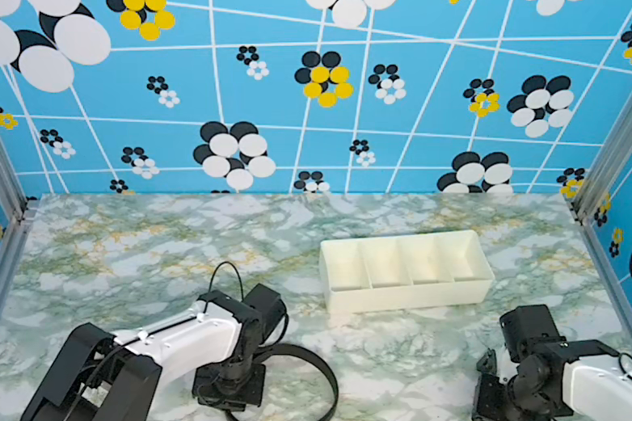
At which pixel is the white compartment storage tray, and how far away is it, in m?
(415, 270), 1.119 m
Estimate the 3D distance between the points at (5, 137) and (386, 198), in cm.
77.3
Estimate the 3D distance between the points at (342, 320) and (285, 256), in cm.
17.8
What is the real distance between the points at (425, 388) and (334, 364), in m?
0.15
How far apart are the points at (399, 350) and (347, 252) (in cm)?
21.2
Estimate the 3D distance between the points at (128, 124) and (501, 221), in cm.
76.4
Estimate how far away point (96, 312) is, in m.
1.07
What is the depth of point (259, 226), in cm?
119.7
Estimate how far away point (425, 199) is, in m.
1.24
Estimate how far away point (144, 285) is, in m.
1.10
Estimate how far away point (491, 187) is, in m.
1.24
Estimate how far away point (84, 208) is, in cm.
123.3
